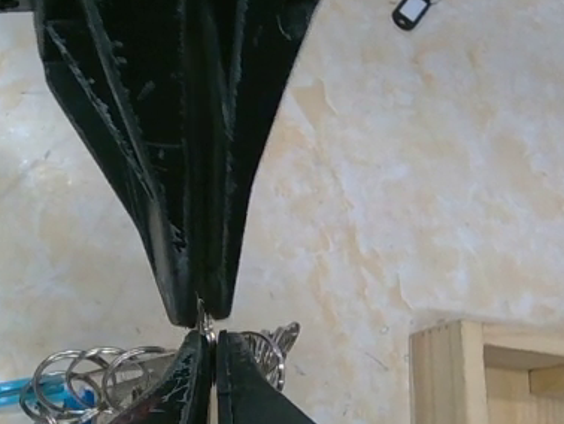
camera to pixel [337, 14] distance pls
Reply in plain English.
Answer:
Looking through the camera, pixel [337, 14] is about 47.0 centimetres away.
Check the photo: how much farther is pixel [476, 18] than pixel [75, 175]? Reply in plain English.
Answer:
From the camera, pixel [476, 18] is more distant than pixel [75, 175] by 20.3 centimetres.
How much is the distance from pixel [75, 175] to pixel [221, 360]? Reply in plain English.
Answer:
Taking depth into account, pixel [75, 175] and pixel [221, 360] are 24.6 centimetres apart.
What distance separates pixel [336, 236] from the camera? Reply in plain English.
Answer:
Looking through the camera, pixel [336, 236] is about 39.2 centimetres away.
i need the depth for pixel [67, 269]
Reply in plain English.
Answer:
The range from the camera to pixel [67, 269] is 31.2 centimetres.
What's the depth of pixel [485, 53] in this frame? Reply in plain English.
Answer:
By my estimate, pixel [485, 53] is 52.5 centimetres from the camera.
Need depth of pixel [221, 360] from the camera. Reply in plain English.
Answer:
The picture puts pixel [221, 360] at a depth of 11.9 centimetres.
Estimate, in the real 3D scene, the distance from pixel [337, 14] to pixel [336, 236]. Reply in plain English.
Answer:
The distance of pixel [337, 14] from pixel [336, 236] is about 18.5 centimetres.
